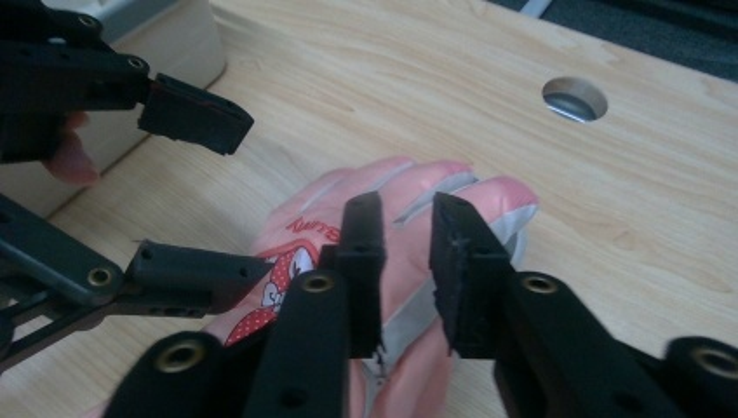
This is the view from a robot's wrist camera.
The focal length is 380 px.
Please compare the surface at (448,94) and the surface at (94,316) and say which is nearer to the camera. The surface at (94,316)
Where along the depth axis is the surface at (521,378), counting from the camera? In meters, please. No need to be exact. Approximately 0.07 m
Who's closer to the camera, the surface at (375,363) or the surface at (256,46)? The surface at (375,363)
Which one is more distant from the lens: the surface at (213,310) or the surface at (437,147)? The surface at (437,147)
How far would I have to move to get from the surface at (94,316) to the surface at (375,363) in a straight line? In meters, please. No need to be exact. Approximately 0.08 m
